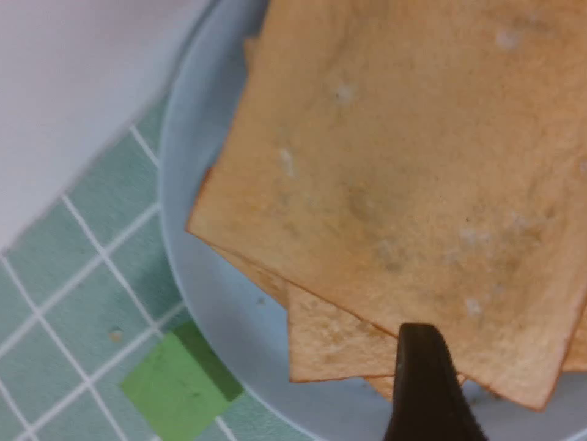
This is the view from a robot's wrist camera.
Of the top toast slice at (438, 172) and pixel (25, 179), which one is farther from the camera?
Answer:
Pixel (25, 179).
I need to know: is pixel (521, 119) nearer the camera than pixel (43, 286) is? Write 1 for yes and 0 for no.
Answer:
1
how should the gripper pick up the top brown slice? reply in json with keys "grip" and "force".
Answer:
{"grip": "pinch the thin edge where it sticks out past the slices below", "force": "gentle"}
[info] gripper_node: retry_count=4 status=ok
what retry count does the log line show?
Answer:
the log line shows a retry count of 4.
what depth is pixel (499, 253) at
Use inches. Round it.
Answer:
6 inches.
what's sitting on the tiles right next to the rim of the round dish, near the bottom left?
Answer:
a green block is on the tiles next to the dish.
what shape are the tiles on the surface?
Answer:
they're square, with pale lines between them.
